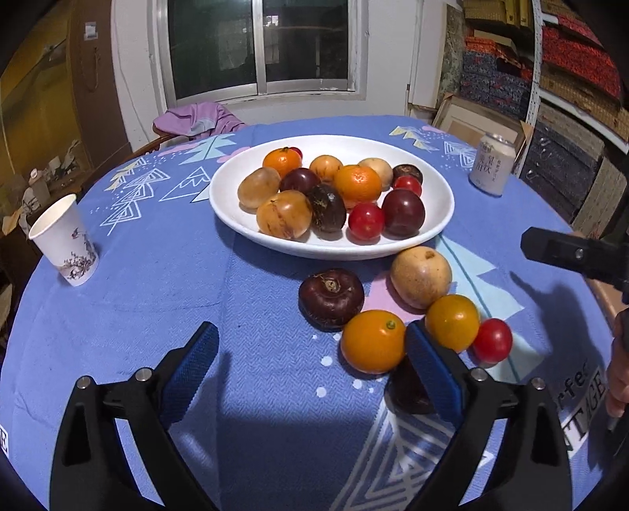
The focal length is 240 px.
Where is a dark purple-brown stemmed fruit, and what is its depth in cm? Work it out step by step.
Location: (330, 295)
Edge pixels: (306, 318), (356, 275)
Span in the image = √((356 - 306)² + (318 - 275)²) = 66 px
Physical span ≈ 4.3 cm
Distance = focal length · physical span / span in the image = 240 · 4.3 / 66 = 15.6 cm
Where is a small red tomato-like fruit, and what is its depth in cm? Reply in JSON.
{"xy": [492, 344], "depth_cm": 11.4}
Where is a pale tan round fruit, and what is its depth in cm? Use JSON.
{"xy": [420, 272], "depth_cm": 14.5}
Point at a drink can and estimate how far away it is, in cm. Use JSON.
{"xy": [494, 160], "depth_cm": 25.4}
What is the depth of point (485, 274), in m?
0.183
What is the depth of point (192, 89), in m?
1.028
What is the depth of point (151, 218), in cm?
25.4
